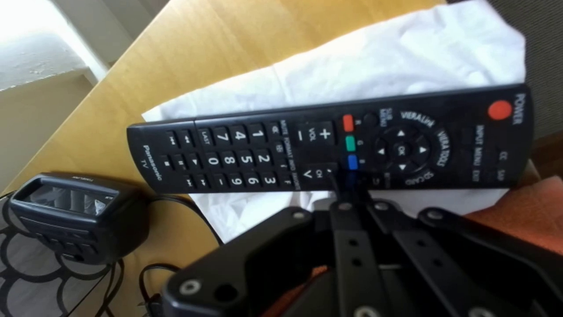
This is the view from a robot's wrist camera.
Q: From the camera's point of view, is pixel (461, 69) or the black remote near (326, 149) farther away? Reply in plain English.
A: The black remote near (326, 149) is further away.
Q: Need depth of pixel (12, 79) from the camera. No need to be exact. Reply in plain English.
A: 18 inches or so.
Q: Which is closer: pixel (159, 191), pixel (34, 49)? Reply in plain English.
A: That would be pixel (159, 191).
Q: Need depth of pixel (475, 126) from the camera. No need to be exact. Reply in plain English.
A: 6 inches from the camera.
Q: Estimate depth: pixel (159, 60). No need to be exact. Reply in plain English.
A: 8 inches.
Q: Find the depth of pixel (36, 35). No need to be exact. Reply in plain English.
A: 20 inches.
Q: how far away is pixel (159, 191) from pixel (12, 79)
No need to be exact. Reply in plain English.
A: Just about 16 inches.
